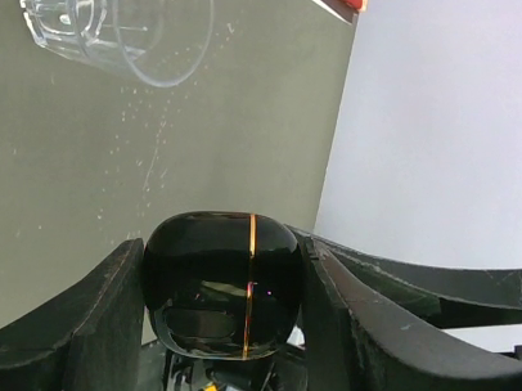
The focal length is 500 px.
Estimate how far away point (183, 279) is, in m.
0.14
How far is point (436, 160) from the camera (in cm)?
73.9
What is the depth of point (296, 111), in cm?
64.0
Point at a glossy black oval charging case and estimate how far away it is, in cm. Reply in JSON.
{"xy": [223, 274], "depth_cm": 13.6}
